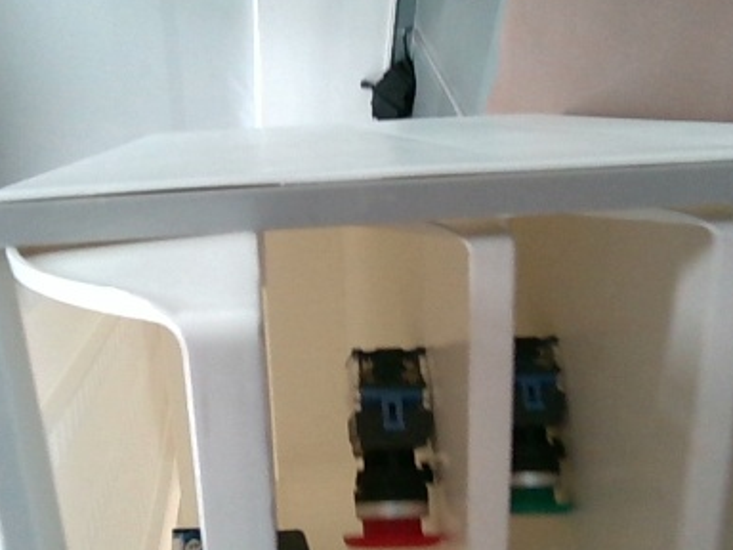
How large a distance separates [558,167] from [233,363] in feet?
0.346

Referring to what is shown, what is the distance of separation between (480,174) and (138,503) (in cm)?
22.0

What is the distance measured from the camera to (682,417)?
23.0cm

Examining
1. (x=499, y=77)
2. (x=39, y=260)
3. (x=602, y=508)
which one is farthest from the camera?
(x=499, y=77)

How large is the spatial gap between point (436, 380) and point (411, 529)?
60 millimetres

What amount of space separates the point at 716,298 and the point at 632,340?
5.7 cm

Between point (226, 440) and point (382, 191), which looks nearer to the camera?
point (226, 440)

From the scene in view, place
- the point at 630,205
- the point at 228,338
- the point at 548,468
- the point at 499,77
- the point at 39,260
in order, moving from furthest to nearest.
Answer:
the point at 499,77
the point at 548,468
the point at 630,205
the point at 39,260
the point at 228,338

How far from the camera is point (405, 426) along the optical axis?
0.947ft

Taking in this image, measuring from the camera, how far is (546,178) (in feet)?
0.616

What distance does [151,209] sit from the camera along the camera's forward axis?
0.173m

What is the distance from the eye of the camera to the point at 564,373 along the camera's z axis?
332 mm

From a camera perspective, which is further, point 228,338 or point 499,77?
point 499,77

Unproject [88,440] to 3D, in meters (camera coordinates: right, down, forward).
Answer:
(-0.096, 0.057, 0.247)

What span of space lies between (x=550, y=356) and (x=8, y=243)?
0.781ft

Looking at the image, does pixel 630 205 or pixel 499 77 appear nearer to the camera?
pixel 630 205

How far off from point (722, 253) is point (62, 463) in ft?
0.644

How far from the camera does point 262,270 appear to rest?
151 mm

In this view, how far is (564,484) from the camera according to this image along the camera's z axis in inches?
13.09

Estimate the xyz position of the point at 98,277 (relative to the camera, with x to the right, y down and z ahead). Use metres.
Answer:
(-0.054, 0.001, 0.146)

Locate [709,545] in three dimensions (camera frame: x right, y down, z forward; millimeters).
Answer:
(105, 83, 231)

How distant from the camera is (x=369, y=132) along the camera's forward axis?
359mm

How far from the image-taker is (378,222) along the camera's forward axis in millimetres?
185
